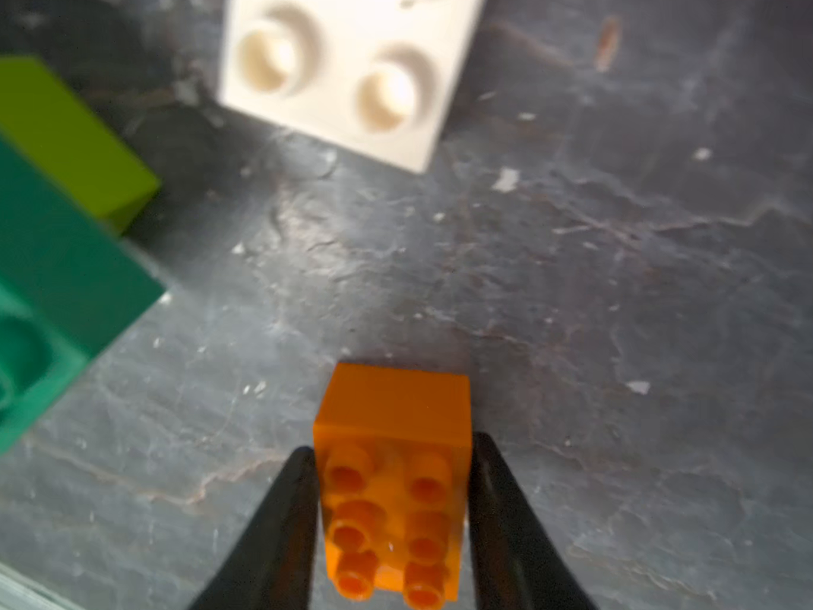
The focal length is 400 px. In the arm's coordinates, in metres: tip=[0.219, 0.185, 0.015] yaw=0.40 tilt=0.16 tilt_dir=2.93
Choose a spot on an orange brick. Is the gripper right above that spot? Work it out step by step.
Orange brick: at (394, 417)
Spot straight below the gripper: (387, 477)
Gap right in the picture ≈ 0.002 m
Gap up in the picture ≈ 0.021 m
Picture right, in the arm's axes = (cos(yaw), sin(yaw)) = (cos(0.40), sin(0.40)) = (0.921, 0.389)
Picture up, in the arm's axes = (-sin(yaw), cos(yaw)) = (-0.389, 0.921)
Move = gap right × picture right + gap up × picture up = 0.002 × (0.921, 0.389) + 0.021 × (-0.389, 0.921) = (-0.006, 0.020) m
New position = tip + move = (0.219, 0.185) + (-0.006, 0.020) = (0.213, 0.205) m
Length of the move = √((-0.006)² + 0.020²) = 0.021 m
Lined up (within 0.02 m)? 0.021 ≥ 0.02, so no
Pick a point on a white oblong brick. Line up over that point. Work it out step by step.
White oblong brick: at (354, 29)
Spot straight below the gripper: (387, 477)
Gap right in the picture ≈ -0.003 m
Gap up in the picture ≈ 0.087 m
Picture right, in the arm's axes = (cos(yaw), sin(yaw)) = (cos(0.40), sin(0.40)) = (0.921, 0.389)
Picture up, in the arm's axes = (-sin(yaw), cos(yaw)) = (-0.389, 0.921)
Move = gap right × picture right + gap up × picture up = -0.003 × (0.921, 0.389) + 0.087 × (-0.389, 0.921) = (-0.037, 0.079) m
New position = tip + move = (0.219, 0.185) + (-0.037, 0.079) = (0.182, 0.264) m
Length of the move = √((-0.037)² + 0.079²) = 0.087 m
Lined up before the move (within 0.02 m)? 0.087 ≥ 0.02, so no
